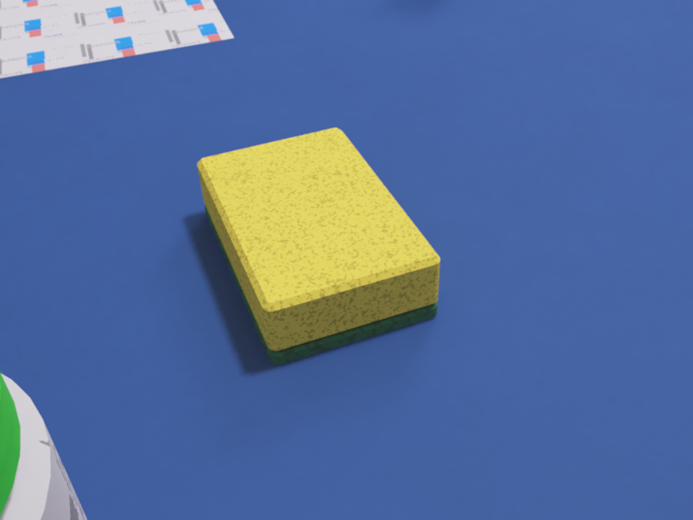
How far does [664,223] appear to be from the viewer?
322 mm

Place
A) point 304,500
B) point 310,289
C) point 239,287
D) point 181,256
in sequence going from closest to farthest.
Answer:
point 304,500, point 310,289, point 239,287, point 181,256

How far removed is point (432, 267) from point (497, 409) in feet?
0.170

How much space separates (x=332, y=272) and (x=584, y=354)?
91 mm

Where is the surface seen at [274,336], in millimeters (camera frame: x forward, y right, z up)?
(259, -24, -25)

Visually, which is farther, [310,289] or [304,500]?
[310,289]

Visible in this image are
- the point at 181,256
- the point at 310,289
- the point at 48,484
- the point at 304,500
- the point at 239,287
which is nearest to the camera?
the point at 48,484

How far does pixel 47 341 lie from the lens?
0.281 meters

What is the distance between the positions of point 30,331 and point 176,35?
254 millimetres

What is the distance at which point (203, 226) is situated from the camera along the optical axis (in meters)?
0.331

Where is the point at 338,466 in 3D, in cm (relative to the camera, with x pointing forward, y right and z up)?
(23.7, -0.2, -6.2)

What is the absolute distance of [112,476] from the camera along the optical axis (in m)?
0.236

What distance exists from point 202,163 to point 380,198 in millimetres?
76

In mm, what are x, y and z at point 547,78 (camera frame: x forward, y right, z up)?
(423, 109, 98)

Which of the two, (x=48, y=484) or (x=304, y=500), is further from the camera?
(x=304, y=500)

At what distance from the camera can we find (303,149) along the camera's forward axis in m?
0.322

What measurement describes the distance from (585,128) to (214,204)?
191mm

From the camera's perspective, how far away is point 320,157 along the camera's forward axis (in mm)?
317

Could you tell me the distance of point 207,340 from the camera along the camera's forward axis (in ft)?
0.916

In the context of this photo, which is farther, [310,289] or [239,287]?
[239,287]

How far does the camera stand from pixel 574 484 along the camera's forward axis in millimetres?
229

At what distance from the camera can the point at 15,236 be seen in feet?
1.081

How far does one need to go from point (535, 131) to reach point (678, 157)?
0.219ft
